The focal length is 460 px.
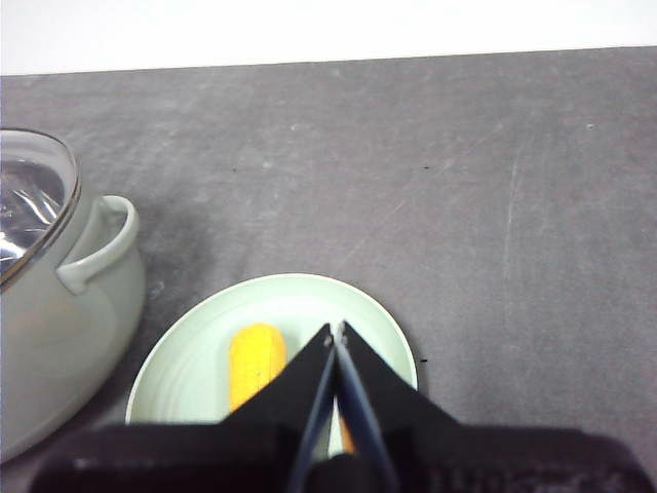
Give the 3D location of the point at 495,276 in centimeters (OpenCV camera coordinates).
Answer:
(13.8, 2.8, 40.4)

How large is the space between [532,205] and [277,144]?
0.314 metres

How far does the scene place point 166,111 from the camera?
2.254ft

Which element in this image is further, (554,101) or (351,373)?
(554,101)

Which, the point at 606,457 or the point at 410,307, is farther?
the point at 410,307

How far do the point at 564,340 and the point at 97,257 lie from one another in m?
0.335

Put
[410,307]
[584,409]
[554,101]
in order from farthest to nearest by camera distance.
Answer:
[554,101] > [410,307] > [584,409]

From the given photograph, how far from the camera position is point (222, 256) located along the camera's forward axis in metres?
0.458

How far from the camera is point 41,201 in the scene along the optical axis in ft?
1.255

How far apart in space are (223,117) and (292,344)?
40.6cm

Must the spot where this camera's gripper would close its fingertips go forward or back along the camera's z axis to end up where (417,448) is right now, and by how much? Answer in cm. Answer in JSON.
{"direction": "back", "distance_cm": 7.8}

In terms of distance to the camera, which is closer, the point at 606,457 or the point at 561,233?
the point at 606,457

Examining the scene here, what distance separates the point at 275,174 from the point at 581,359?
1.205 feet

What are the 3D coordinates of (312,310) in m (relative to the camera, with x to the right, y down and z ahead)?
(-0.020, 0.055, 0.386)

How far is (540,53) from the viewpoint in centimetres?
69.7

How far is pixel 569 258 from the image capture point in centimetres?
41.0

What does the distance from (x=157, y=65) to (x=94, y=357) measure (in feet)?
2.080

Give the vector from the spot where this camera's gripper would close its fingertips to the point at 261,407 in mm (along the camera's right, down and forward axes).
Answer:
(-13, 3, -50)

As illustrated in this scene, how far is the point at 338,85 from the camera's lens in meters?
0.690

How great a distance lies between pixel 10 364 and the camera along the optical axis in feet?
0.892

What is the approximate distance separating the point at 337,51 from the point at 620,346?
0.595 metres

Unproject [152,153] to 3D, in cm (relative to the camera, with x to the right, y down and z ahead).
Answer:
(-24.1, -12.0, 60.8)

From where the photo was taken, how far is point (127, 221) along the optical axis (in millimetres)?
310

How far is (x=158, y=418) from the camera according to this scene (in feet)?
1.086

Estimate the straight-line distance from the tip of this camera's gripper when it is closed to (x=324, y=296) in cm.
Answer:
25.3

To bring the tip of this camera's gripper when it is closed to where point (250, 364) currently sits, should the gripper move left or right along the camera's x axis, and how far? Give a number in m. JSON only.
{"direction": "left", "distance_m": 0.059}

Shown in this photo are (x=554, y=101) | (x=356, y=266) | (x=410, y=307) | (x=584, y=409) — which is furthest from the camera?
(x=554, y=101)
